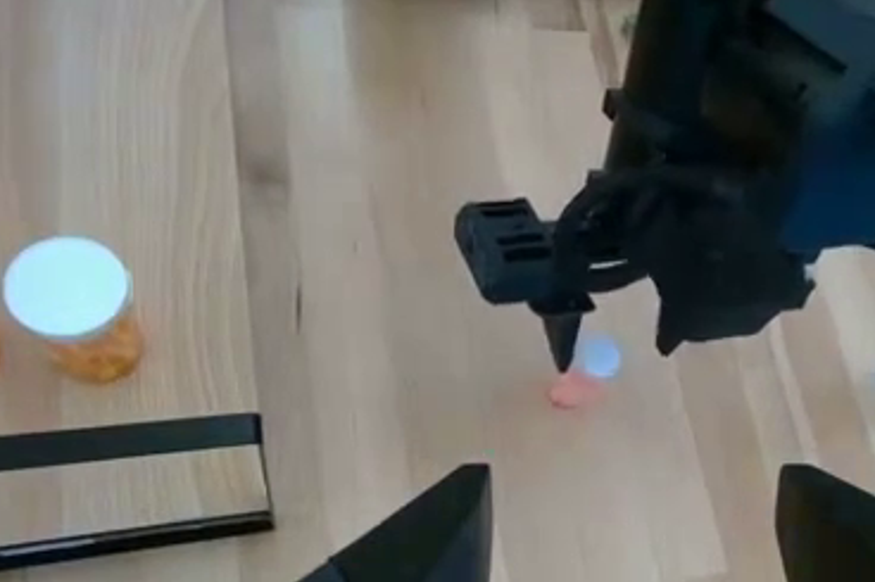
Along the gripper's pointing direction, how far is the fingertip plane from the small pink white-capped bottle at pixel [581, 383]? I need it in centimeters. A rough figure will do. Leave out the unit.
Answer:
32
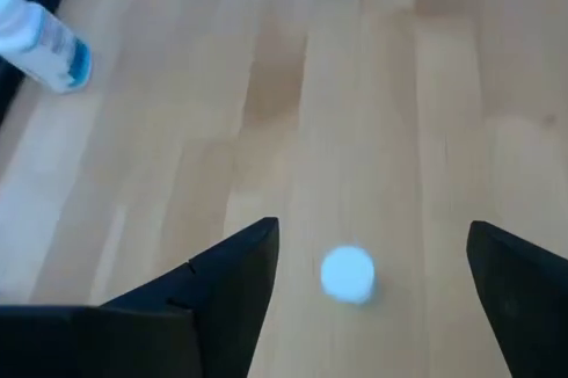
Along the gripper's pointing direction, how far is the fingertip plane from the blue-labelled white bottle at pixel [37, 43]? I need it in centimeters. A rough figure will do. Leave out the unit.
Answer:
23
